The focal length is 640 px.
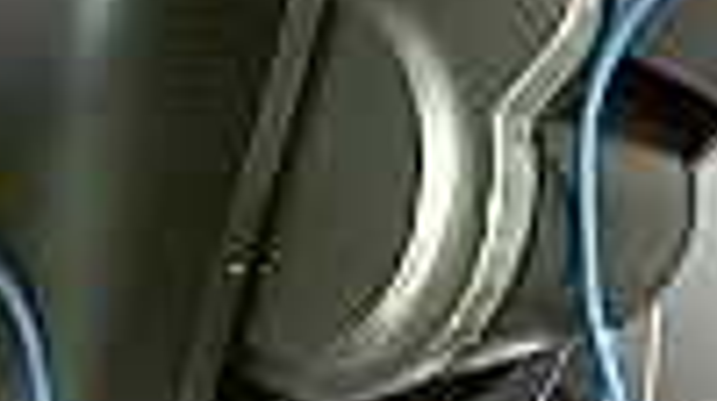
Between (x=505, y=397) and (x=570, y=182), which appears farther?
(x=505, y=397)

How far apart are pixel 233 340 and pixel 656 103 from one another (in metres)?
0.164

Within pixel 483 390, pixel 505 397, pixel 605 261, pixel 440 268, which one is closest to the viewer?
pixel 440 268

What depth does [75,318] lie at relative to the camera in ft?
0.579

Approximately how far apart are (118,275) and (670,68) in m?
0.161

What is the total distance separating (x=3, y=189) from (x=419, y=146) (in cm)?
10.3

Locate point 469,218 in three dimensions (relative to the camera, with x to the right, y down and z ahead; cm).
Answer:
(2.5, 0.4, 14.7)

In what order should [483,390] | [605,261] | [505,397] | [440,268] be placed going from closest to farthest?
[440,268]
[605,261]
[483,390]
[505,397]

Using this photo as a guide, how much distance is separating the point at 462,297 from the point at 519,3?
0.224 feet

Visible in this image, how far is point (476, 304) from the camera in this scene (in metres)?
0.152

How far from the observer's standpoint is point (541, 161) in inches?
6.25

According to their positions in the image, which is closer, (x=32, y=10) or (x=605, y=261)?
(x=32, y=10)

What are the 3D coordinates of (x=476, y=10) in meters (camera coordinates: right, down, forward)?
(0.028, -0.045, 0.150)

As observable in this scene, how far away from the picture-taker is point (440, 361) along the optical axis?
0.160 m

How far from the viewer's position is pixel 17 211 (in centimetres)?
16.3

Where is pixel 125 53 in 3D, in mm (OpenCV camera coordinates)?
(-61, -39, 169)

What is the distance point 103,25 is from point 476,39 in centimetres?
9.5

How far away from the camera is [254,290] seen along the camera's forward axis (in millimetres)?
182

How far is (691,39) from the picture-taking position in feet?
0.551

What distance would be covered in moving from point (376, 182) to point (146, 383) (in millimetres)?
89

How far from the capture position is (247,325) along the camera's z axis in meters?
0.183

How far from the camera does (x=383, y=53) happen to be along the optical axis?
158 mm

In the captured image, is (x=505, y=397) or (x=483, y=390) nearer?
(x=483, y=390)
